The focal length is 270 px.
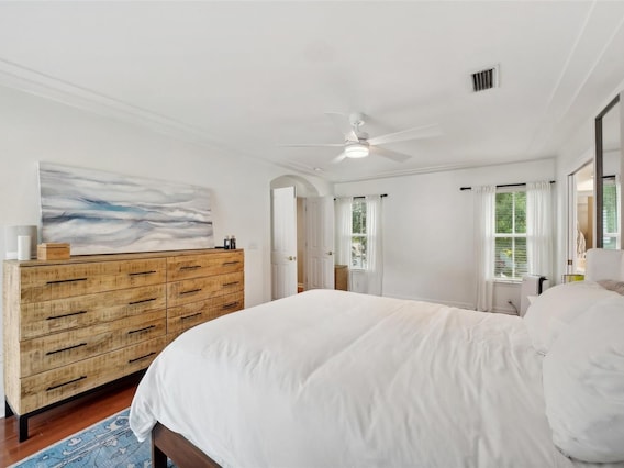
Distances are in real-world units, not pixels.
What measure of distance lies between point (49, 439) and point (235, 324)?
1.49m

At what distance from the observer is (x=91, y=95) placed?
2286mm

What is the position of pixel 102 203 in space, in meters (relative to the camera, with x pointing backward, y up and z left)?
(-2.54, 0.28, 1.90)

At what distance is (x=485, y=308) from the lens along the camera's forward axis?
13.5 ft

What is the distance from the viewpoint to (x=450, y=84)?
1983 millimetres

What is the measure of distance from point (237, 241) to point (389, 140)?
2440 mm

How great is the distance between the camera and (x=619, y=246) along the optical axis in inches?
69.6

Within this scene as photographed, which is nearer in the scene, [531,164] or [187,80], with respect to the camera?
[187,80]

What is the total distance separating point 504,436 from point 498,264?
4.19 metres

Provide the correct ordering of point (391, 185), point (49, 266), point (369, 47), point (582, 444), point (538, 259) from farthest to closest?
point (391, 185)
point (538, 259)
point (49, 266)
point (369, 47)
point (582, 444)

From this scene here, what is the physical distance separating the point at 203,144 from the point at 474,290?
180 inches

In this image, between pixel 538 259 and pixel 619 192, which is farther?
pixel 538 259

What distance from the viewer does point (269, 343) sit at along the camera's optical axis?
1.40 meters

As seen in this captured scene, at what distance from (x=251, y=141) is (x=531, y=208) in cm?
413

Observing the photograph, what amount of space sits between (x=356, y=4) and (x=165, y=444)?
2.44 m

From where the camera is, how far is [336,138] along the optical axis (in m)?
3.18

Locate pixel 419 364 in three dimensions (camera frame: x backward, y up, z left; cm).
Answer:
(-117, -58, -48)

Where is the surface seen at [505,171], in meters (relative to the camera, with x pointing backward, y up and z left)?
(-4.10, 0.98, -3.07)

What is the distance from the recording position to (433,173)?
15.3 ft

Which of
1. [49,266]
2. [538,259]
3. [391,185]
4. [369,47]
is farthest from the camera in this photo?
[391,185]

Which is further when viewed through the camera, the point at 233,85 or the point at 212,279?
the point at 212,279

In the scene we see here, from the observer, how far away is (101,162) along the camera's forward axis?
2596 millimetres

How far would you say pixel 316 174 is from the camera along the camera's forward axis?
5.03 m
